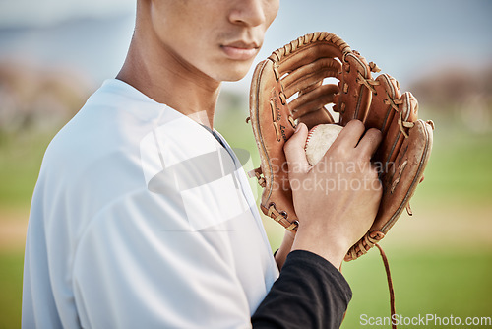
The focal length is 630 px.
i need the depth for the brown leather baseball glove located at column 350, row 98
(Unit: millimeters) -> The depth is 928 millimeters.
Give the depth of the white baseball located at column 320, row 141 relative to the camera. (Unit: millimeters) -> 868 millimeters from the camera.
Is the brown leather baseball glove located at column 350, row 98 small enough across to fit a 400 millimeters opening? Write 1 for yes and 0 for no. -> 1
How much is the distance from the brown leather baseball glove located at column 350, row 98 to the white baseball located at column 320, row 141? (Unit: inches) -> The distance is about 4.0 inches.
